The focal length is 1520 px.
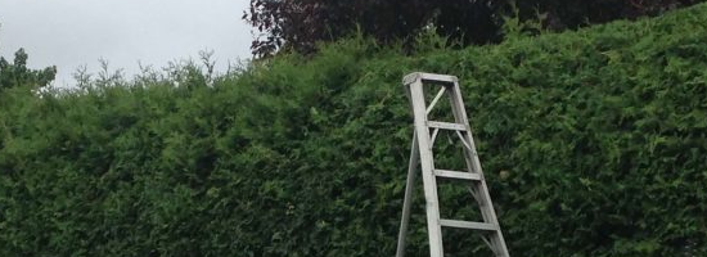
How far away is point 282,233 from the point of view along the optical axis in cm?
871

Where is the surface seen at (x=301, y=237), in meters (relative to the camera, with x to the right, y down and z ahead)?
(-0.29, 0.62, 8.59)

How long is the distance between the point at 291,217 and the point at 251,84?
3.69 feet

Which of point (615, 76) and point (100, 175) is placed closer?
point (615, 76)

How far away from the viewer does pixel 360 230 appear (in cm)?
818

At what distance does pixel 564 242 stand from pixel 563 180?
0.95 feet

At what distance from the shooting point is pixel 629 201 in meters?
6.84

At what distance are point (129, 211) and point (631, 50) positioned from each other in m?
3.98

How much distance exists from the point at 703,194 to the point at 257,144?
325 cm

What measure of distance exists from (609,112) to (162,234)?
3528 millimetres

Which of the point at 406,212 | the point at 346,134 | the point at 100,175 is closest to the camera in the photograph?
the point at 406,212

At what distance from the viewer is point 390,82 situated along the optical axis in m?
8.47

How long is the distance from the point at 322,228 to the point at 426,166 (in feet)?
5.86

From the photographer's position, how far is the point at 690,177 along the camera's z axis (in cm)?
661

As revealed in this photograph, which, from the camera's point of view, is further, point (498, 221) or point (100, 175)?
point (100, 175)

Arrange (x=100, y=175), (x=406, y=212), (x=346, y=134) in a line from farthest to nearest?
(x=100, y=175)
(x=346, y=134)
(x=406, y=212)

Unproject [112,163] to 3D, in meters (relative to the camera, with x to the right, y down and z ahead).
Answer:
(-1.61, 0.24, 10.15)

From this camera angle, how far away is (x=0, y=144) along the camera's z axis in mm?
11438

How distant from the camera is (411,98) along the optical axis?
23.0ft

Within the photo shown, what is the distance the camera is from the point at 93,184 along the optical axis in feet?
33.6

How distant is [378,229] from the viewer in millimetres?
8106

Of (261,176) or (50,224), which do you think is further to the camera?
(50,224)

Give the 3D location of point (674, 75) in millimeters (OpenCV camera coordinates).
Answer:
(1456, -242, 6877)
